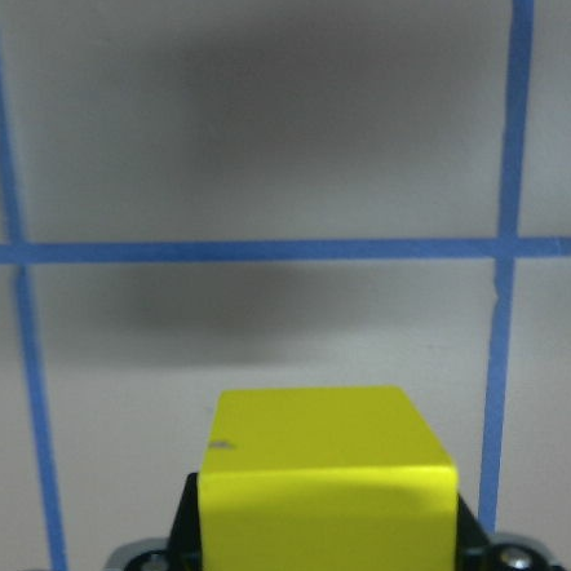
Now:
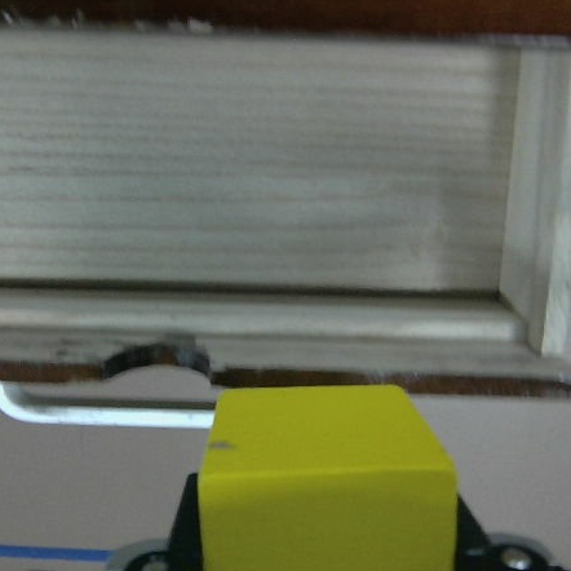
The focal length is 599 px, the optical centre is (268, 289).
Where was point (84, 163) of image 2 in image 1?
out of view
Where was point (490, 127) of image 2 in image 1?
out of view
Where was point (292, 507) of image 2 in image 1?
moved
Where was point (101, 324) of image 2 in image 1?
out of view
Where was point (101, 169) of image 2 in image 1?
out of view
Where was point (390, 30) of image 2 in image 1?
out of view
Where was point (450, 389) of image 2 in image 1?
out of view
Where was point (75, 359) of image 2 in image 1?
out of view
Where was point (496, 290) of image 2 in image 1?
out of view
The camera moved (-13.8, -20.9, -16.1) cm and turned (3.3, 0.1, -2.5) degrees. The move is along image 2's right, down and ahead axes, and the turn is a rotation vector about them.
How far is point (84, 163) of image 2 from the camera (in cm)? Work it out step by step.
Match in image 1: out of view, so can't triangulate
Depth ≈ 28.1 cm
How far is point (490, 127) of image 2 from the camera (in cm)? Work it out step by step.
Match in image 1: out of view, so can't triangulate
Depth ≈ 27.2 cm
